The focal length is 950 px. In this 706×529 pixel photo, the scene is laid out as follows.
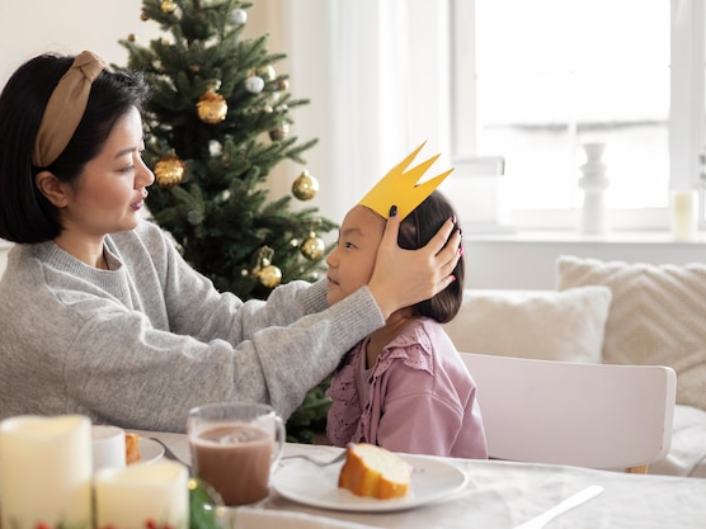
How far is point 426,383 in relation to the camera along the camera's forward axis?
4.62 feet

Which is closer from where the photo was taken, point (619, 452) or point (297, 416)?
point (619, 452)

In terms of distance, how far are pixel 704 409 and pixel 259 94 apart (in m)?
1.60

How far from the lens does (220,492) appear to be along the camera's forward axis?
3.04 ft

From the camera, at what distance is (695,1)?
3.44 metres

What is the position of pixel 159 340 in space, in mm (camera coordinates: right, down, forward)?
(-264, 104, 1288)

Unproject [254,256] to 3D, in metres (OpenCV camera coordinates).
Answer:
(-0.28, -0.02, 2.66)

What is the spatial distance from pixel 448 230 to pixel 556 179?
242cm

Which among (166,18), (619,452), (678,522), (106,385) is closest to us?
(678,522)

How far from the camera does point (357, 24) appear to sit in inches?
144

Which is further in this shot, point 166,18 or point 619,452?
point 166,18

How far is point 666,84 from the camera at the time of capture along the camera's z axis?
11.7 ft

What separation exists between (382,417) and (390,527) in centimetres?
51

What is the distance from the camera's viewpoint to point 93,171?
146 cm

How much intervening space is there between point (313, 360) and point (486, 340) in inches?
66.8

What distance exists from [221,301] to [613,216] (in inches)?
91.3

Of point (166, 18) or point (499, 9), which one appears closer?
point (166, 18)

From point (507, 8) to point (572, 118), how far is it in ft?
1.69

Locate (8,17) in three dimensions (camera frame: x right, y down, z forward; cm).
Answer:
(-101, -72, 276)

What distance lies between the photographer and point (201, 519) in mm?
670

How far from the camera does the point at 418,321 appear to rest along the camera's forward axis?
60.1 inches

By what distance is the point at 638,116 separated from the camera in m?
3.63

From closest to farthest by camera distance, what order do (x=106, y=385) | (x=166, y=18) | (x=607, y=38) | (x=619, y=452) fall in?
(x=106, y=385)
(x=619, y=452)
(x=166, y=18)
(x=607, y=38)
